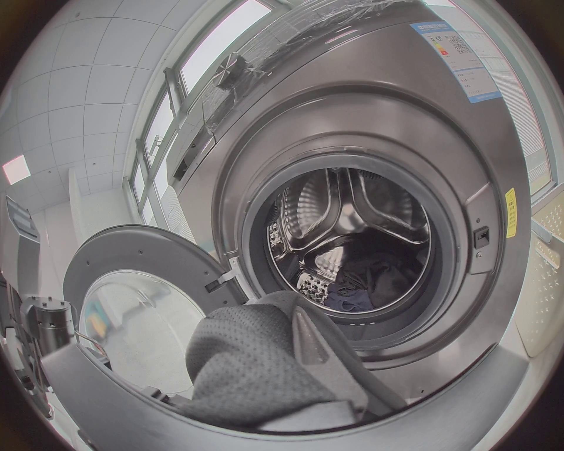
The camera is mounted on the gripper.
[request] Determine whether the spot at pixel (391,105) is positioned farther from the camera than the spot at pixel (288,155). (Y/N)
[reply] N
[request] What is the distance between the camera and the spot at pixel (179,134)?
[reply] Close to 25.8 centimetres.
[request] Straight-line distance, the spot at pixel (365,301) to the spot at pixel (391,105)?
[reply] About 34.3 centimetres, straight-line.
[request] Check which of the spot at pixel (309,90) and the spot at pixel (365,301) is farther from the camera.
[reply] The spot at pixel (365,301) is deeper.
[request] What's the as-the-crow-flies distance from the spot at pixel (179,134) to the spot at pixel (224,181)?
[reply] About 18.0 centimetres, straight-line.
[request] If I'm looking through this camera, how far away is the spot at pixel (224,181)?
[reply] The spot at pixel (224,181) sits about 23.3 centimetres away.
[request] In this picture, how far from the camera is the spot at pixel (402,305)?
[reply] Its depth is about 20.2 centimetres.
